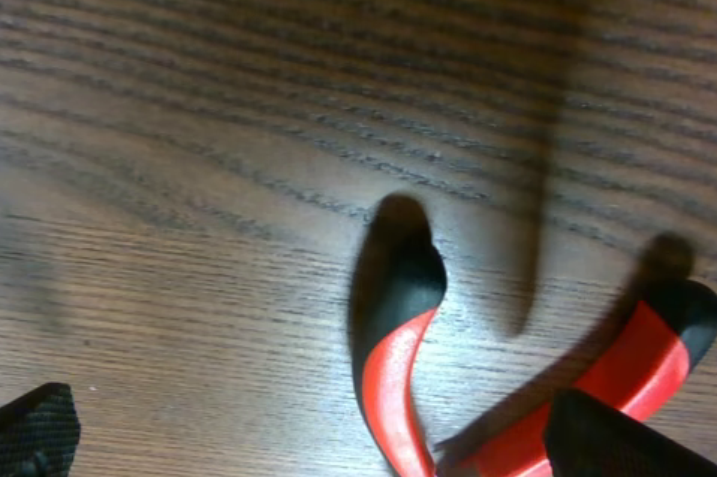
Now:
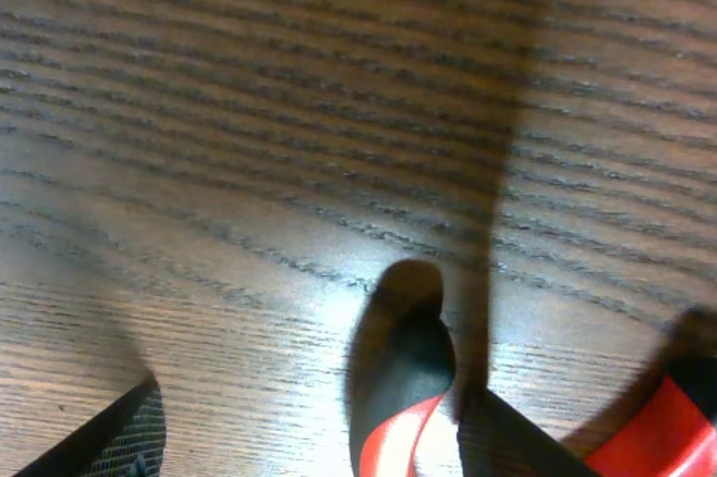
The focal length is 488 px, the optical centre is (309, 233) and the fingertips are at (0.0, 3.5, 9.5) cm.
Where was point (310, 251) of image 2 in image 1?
[315, 183]
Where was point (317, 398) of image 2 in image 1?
[322, 329]
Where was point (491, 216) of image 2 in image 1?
[475, 146]
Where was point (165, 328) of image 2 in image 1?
[183, 260]
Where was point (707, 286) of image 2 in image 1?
[673, 212]
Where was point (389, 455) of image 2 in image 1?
[389, 370]
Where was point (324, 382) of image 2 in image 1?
[328, 312]
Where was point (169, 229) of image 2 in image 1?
[189, 163]
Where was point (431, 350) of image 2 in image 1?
[424, 268]
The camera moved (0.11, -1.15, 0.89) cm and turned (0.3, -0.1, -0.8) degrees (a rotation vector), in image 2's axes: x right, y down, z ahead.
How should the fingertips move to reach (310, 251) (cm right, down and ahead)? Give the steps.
Match in image 1: (315, 183)
Lens distortion: small
Without the rotation = (315, 183) rotated by (-0.3, 0.1, 0.8) degrees = (317, 186)
Disparity in y = 186 - 251 = -65 px
Pixels from centre = 186 - 233 = -47 px
Depth = (focal length · move down - pixels from centre · move ahead) / disparity = (488 · (-1.15) - (-47) · 0.89) / (-65) = (-561.2 - (-41.83)) / (-65) = -519.37 / (-65) = 8.0 cm
Right of the camera = (x - centre x) · depth / focal length = (310 - 309) · 8.0 / 488 = 0.0 cm
Down from the camera = (y - centre y) · depth / focal length = (251 - 233) · 8.0 / 488 = 0.3 cm
Offset = (right, down, depth) - fingertips = (0.0, 0.3, 8.0) - (0.0, 3.5, 9.5) = (0.0, -3.2, -1.5) cm
Is that point where the fingertips would close? no
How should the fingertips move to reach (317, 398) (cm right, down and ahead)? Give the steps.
Match in image 1: (322, 329)
Lens distortion: small
Without the rotation = (322, 329) rotated by (-0.3, 0.1, 0.8) degrees = (322, 332)
Disparity in y = 332 - 398 = -66 px
Pixels from centre = 332 - 233 = 99 px
Depth = (focal length · move down - pixels from centre · move ahead) / disparity = (488 · (-1.15) - 99 · 0.89) / (-66) = (-561.2 - 88.11) / (-66) = -649.31 / (-66) = 9.8 cm
Right of the camera = (x - centre x) · depth / focal length = (317 - 309) · 9.8 / 488 = 0.2 cm
Down from the camera = (y - centre y) · depth / focal length = (398 - 233) · 9.8 / 488 = 3.3 cm
Offset = (right, down, depth) - fingertips = (0.2, 3.3, 9.8) - (0.0, 3.5, 9.5) = (0.2, -0.2, 0.3) cm
Is that point where the fingertips would close? yes
